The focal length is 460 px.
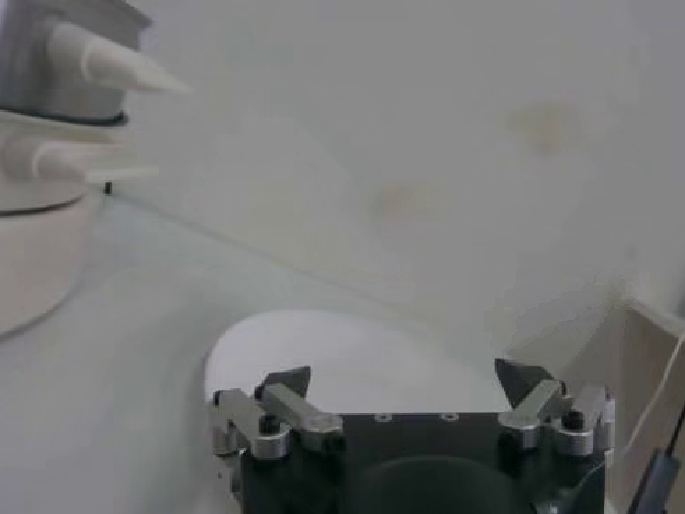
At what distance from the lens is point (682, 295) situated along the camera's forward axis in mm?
666

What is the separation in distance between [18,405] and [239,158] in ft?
1.37

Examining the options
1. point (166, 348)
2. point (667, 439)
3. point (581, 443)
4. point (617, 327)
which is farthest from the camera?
point (617, 327)

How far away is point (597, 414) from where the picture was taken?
0.15 meters

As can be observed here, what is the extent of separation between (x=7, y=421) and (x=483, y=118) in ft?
1.89

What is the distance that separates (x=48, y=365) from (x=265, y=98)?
16.47 inches

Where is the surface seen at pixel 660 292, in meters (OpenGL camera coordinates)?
(0.493, -0.055, -0.665)

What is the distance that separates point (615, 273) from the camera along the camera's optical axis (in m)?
0.66

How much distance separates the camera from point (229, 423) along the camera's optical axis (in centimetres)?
16.6

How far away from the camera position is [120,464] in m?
0.26

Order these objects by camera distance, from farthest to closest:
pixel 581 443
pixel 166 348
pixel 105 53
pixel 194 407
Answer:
pixel 166 348, pixel 194 407, pixel 105 53, pixel 581 443

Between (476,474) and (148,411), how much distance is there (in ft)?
0.77

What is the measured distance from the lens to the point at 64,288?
1.144 ft

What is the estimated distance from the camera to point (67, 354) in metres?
0.32

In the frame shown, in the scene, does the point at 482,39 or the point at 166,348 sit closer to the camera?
the point at 166,348

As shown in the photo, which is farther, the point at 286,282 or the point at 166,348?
the point at 286,282

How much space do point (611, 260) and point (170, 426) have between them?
633 mm

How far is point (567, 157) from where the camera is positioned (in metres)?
0.62

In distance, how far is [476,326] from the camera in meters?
0.68

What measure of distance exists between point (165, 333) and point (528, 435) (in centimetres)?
31.5

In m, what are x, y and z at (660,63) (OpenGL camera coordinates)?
(0.432, 0.263, -0.587)

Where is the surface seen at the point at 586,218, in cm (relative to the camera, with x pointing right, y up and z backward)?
(35.6, 5.6, -63.9)

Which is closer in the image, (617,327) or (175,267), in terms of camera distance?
(175,267)
